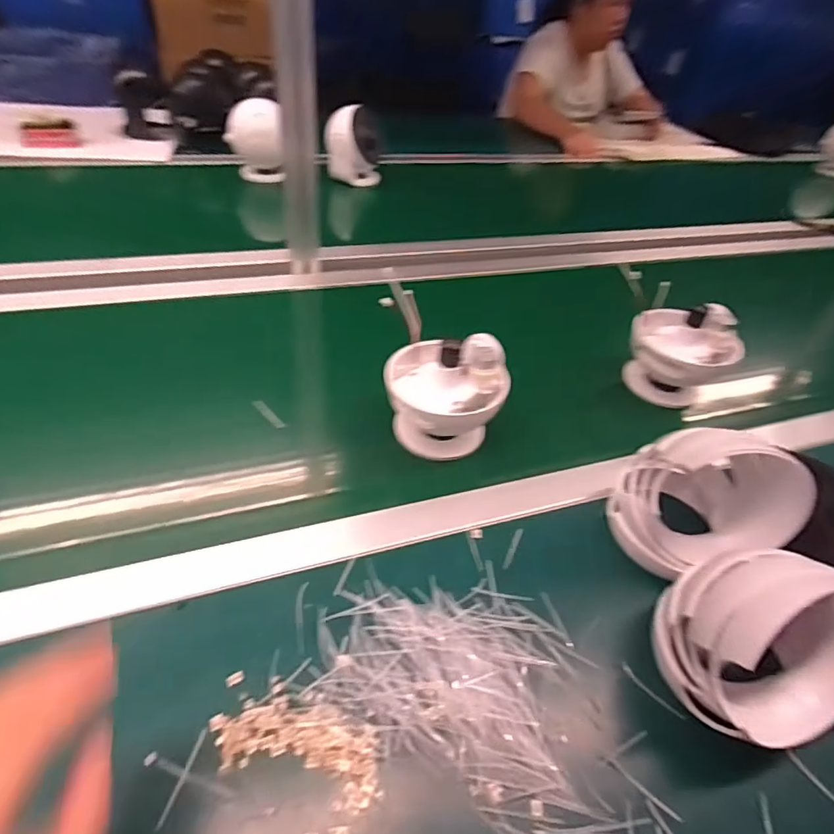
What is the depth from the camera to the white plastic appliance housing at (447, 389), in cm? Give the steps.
Edge pixels: (384, 387), (511, 387)
True span across the line of sight ~ 12.9 cm
Span in pixels = 511 - 384 = 127 px
Focal length ~ 510 px
Depth = focal length * true span / span in pixels = 510 * 12.9 / 127 = 51.8 cm
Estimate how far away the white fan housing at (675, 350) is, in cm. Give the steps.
Edge pixels: (631, 356), (744, 356)
True span across the line of sight ~ 13.5 cm
Span in pixels = 744 - 631 = 113 px
Depth = focal length * true span / span in pixels = 510 * 13.5 / 113 = 60.9 cm
